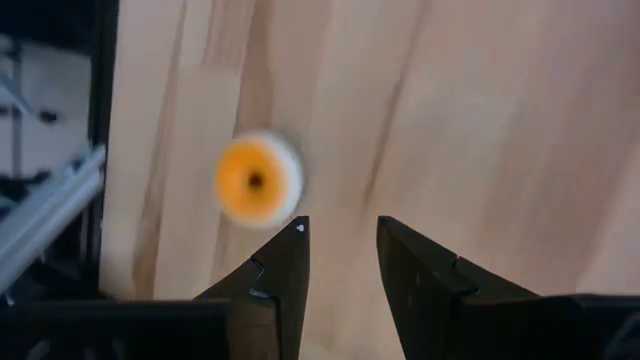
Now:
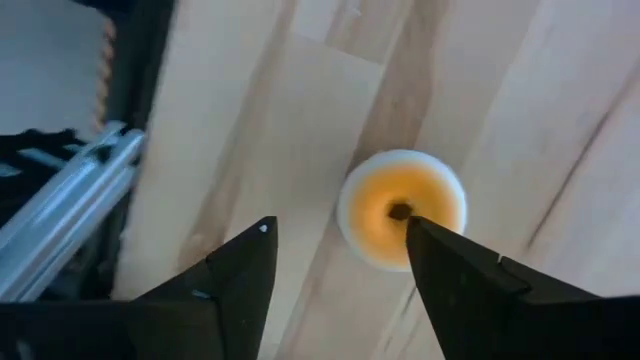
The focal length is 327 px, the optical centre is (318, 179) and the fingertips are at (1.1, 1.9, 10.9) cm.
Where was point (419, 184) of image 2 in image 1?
[257, 159]
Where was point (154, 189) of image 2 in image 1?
[116, 186]
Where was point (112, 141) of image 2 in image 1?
[83, 152]
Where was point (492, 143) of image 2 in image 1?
[322, 115]
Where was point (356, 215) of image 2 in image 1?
[221, 187]
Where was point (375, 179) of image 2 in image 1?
[229, 159]
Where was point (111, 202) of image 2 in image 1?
[87, 198]
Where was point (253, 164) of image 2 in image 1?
[172, 159]
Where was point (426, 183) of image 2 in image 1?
[261, 158]
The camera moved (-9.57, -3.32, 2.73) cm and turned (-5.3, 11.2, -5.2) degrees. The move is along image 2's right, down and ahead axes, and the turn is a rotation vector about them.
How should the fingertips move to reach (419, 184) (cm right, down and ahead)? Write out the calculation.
Same point in image 1: (257, 159)
Lens distortion: small
With the camera's turn undone = (257, 159) rotated by (5.3, -11.2, 5.2) degrees = (190, 117)
Parallax in x = 190 - 419 = -229 px
Pixels from centre = 190 - 318 = -128 px
Depth = (focal length × move right - pixels from centre × move ahead) / parallax = (327 × (-9.57) - (-128) × 2.73) / (-229) = (-3129.39 - (-349.44)) / (-229) = -2779.95 / (-229) = 12.1 cm
Right of the camera = (x - centre x) × depth / focal length = (419 - 318) × 12.1 / 327 = 3.7 cm
Down from the camera = (y - centre y) × depth / focal length = (184 - 179) × 12.1 / 327 = 0.2 cm
Offset = (right, down, depth) - fingertips = (3.7, 0.2, 12.1) - (1.1, 1.9, 10.9) = (2.6, -1.7, 1.2) cm
Between the fingers? no
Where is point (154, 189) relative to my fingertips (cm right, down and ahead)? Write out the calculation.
Same point in image 1: (116, 186)
Lens distortion: small
With the camera's turn undone = (116, 186) rotated by (5.3, -11.2, 5.2) degrees = (14, 130)
Parallax in x = 14 - 154 = -140 px
Pixels from centre = 14 - 318 = -304 px
Depth = (focal length × move right - pixels from centre × move ahead) / parallax = (327 × (-9.57) - (-304) × 2.73) / (-140) = (-3129.39 - (-829.92)) / (-140) = -2299.47 / (-140) = 16.4 cm
Right of the camera = (x - centre x) × depth / focal length = (154 - 318) × 16.4 / 327 = -8.2 cm
Down from the camera = (y - centre y) × depth / focal length = (189 - 179) × 16.4 / 327 = 0.5 cm
Offset = (right, down, depth) - fingertips = (-8.2, 0.5, 16.4) - (1.1, 1.9, 10.9) = (-9.3, -1.4, 5.5) cm
Between the fingers? no
